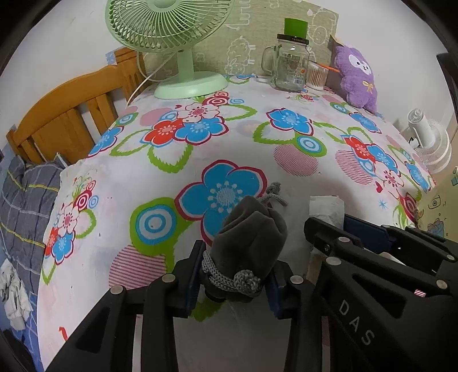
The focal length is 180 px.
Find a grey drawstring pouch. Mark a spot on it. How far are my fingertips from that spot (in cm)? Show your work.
Where the fingertips would meet: at (230, 246), depth ≈ 13.1 cm
Grey drawstring pouch: at (247, 247), depth ≈ 7.8 cm
Ahead = object depth - fingertip depth = 7.8 - 13.1 = -5.3 cm
Right of the fingertips ≈ 0.8 cm
Down from the fingertips ≈ -1.3 cm
Distance = √(ahead² + right² + down²) = √((-5.3)² + 0.8² + (-1.3)²) = 5.5 cm
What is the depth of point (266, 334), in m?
0.091
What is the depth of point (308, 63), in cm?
28.2
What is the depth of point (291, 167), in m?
0.180
